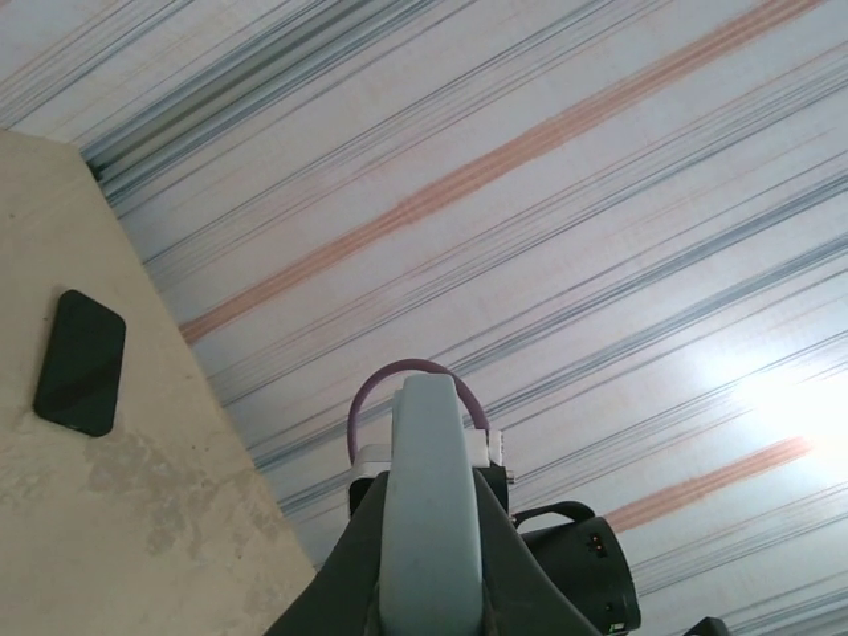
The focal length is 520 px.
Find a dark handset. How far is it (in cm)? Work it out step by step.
Pixel: (80, 362)
Opposite edges: (45, 354), (119, 372)
Span in the image = sqrt((119 - 45)**2 + (372 - 354)**2) = 76 px
Actual span ~ 7.3 cm
Depth = focal length * actual span / span in the image = 520 * 7.3 / 76 = 49.9 cm
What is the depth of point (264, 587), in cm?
60.4
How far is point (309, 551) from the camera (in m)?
0.784
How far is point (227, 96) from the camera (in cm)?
68.2
